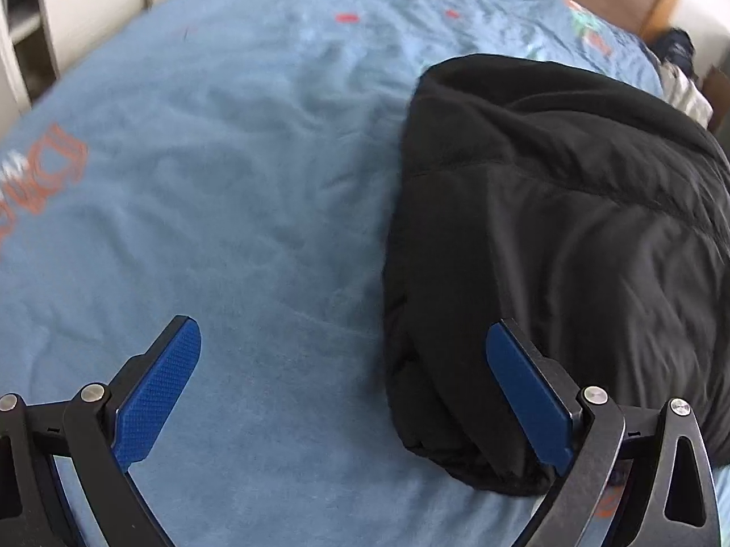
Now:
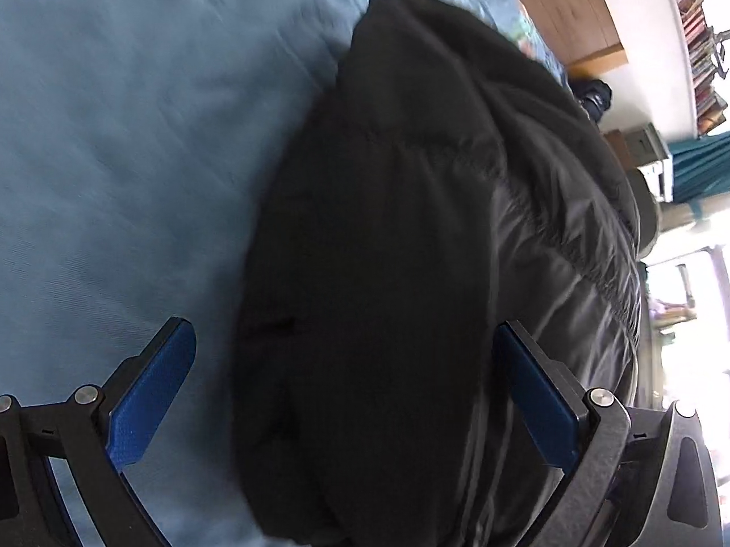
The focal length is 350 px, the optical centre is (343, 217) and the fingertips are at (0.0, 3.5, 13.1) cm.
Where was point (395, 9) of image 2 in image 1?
[427, 83]
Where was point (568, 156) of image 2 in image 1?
[595, 120]
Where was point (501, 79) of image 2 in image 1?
[520, 93]
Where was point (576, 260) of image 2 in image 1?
[609, 192]
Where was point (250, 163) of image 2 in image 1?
[374, 220]
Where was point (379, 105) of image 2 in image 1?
[421, 153]
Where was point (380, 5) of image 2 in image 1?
[420, 84]
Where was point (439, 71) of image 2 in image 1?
[454, 114]
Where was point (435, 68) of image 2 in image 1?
[451, 113]
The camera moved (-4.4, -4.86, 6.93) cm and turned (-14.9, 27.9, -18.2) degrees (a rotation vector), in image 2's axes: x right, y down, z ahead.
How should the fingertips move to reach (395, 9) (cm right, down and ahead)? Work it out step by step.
In image 1: (427, 83)
Lens distortion: too large to triangulate
Estimated depth ≈ 18.8 cm
Right of the camera ≈ 3.3 cm
Down from the camera ≈ -12.9 cm
Offset = (right, down, depth) - fingertips = (3.3, -12.9, 18.8) - (0.0, 3.5, 13.1) = (3.3, -16.4, 5.7) cm
Between the fingers? no
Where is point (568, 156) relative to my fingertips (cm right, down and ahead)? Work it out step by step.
In image 1: (595, 120)
Lens distortion: too large to triangulate
Estimated depth ≈ 17.1 cm
Right of the camera ≈ 13.2 cm
Down from the camera ≈ -3.5 cm
Offset = (right, down, depth) - fingertips = (13.2, -3.5, 17.1) - (0.0, 3.5, 13.1) = (13.2, -7.0, 4.0) cm
Between the fingers? no
